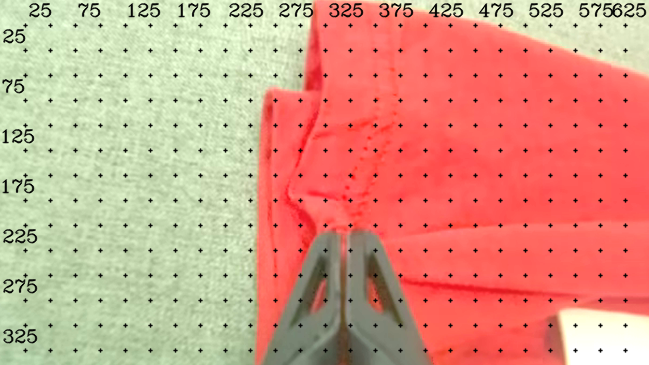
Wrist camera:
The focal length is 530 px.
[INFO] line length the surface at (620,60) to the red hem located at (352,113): 127 millimetres
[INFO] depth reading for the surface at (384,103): 124 millimetres
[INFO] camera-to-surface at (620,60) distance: 191 millimetres
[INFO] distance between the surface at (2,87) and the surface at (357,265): 95 millimetres
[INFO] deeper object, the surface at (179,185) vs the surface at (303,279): The surface at (179,185)
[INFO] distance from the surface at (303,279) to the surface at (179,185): 45 millimetres
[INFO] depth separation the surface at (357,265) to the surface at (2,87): 32 millimetres
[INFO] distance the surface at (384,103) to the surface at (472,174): 30 millimetres
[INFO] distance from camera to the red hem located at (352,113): 122 millimetres
